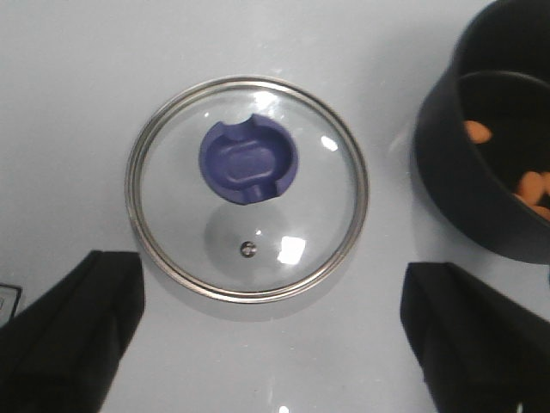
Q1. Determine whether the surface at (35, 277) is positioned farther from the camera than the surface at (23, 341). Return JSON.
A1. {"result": true}

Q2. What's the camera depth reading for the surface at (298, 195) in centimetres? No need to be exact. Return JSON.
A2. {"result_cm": 31}

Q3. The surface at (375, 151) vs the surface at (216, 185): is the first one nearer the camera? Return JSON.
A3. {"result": false}

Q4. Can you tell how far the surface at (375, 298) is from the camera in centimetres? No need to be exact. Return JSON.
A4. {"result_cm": 29}

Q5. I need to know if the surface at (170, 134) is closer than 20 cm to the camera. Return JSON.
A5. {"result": false}

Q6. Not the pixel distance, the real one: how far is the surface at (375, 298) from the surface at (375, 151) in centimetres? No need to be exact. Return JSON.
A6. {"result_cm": 11}

